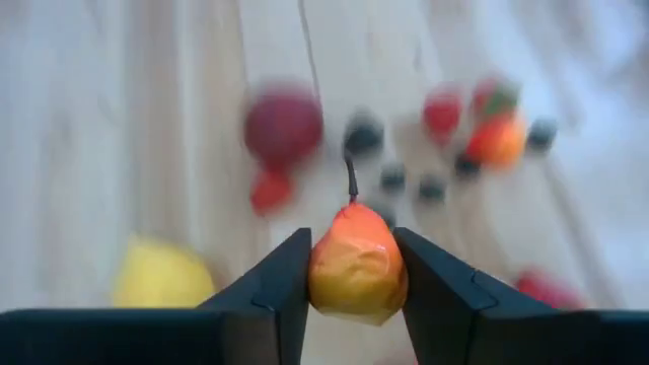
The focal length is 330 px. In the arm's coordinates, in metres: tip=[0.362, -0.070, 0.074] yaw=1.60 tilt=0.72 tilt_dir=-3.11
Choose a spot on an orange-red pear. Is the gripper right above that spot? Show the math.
Orange-red pear: at (356, 269)
Where the gripper would land: (356, 242)
Gap right in the picture ≈ -0.002 m
Gap up in the picture ≈ -0.011 m
Picture right, in the arm's axes = (cos(yaw), sin(yaw)) = (cos(1.60), sin(1.60)) = (-0.029, 1.000)
Picture up, in the arm's axes = (-sin(yaw), cos(yaw)) = (-1.000, -0.029)
Move = gap right × picture right + gap up × picture up = -0.002 × (-0.029, 1.000) + (-0.011) × (-1.000, -0.029) = (0.011, -0.002) m
New position = tip + move = (0.362, -0.070) + (0.011, -0.002) = (0.373, -0.072) m
Distance to move = √(0.011² + (-0.002)²) = 0.011 m
Lined up (within 0.02 m)? 0.011 < 0.02, so yes
